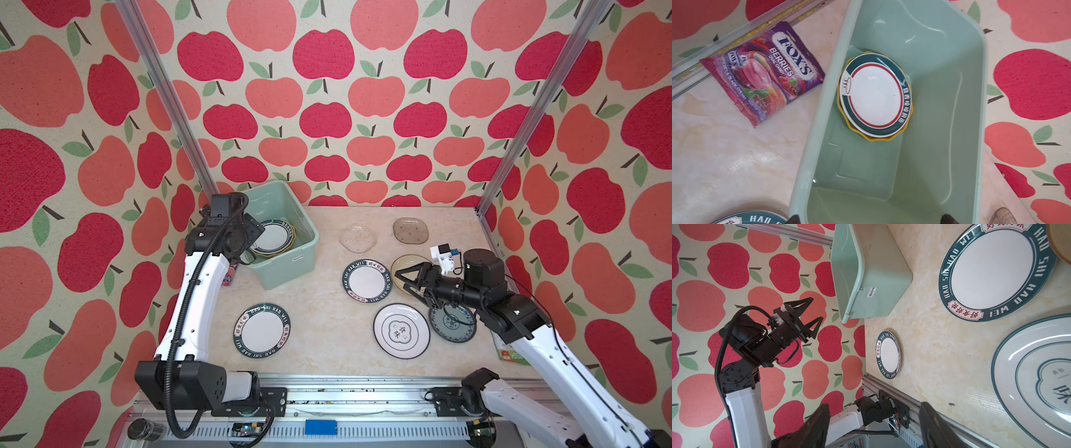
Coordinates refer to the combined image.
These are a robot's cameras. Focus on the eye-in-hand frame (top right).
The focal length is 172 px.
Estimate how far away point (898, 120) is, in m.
0.408
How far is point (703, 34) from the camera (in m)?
0.303
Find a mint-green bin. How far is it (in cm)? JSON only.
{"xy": [935, 93], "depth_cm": 38.3}
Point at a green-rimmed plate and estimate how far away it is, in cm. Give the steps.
Pixel: (873, 96)
Edge pixels: (872, 52), (876, 141)
Size in pixels = sqrt((876 - 872)**2 + (141 - 52)**2) = 89 px
Physical size ~ 19.0 cm
Depth = focal length * physical size / size in pixels = 172 * 19.0 / 89 = 36.7 cm
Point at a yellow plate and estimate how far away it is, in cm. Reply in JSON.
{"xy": [876, 139], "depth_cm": 37.3}
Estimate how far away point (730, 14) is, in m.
0.313
